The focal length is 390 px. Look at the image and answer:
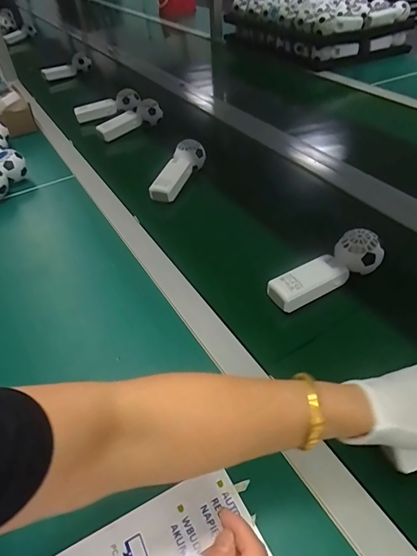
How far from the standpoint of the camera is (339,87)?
1344 millimetres

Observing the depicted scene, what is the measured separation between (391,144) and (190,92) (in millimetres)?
734

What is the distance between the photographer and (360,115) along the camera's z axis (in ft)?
4.614

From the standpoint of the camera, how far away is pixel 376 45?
1349mm

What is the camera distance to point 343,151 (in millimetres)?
1533

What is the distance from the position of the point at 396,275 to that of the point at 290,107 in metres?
0.971

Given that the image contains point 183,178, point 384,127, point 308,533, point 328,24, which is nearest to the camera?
point 308,533

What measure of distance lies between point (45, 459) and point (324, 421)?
0.194m

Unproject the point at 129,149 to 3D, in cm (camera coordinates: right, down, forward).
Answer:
(-21.2, -34.6, 103.3)

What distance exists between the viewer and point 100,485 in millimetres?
253

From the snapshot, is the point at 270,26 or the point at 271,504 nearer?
the point at 271,504

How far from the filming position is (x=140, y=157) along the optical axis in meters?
1.109

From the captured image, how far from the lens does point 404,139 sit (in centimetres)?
131.9

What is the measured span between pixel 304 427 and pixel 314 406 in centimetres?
1.8

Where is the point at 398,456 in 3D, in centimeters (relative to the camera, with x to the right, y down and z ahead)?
(15.7, 14.7, 31.7)

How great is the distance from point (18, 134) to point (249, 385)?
38.12 inches

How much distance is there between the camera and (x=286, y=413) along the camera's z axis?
288 millimetres

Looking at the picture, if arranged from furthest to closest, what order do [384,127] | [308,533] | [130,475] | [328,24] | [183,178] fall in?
[384,127] > [328,24] > [183,178] > [308,533] > [130,475]

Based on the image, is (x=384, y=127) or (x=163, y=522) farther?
(x=384, y=127)

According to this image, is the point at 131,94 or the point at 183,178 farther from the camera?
the point at 131,94

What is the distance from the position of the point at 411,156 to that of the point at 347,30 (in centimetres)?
46.0

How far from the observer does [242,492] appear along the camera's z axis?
350 mm

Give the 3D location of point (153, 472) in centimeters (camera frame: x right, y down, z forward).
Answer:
(-3.8, 13.6, 26.9)
